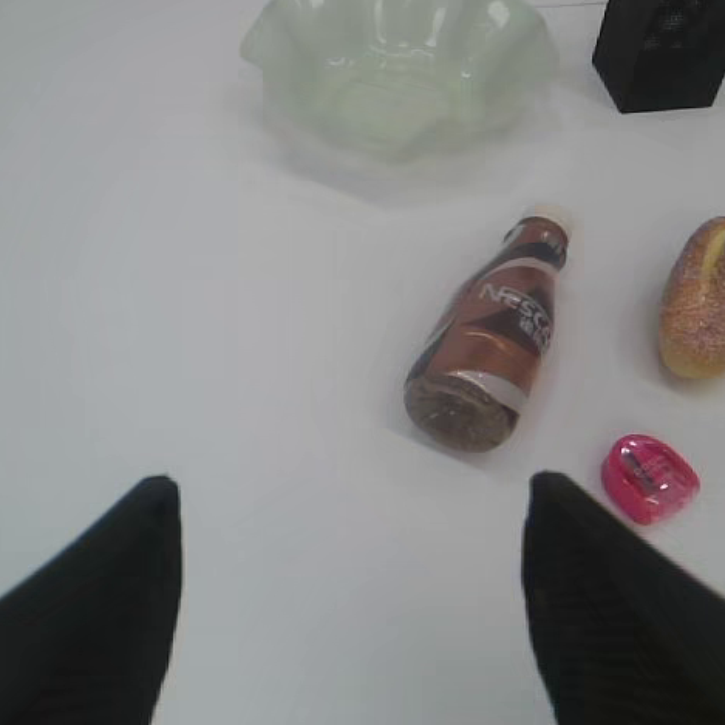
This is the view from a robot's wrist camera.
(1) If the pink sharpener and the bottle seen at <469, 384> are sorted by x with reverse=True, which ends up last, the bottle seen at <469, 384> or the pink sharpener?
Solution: the bottle
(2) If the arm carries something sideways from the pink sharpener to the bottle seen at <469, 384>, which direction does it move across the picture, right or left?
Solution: left
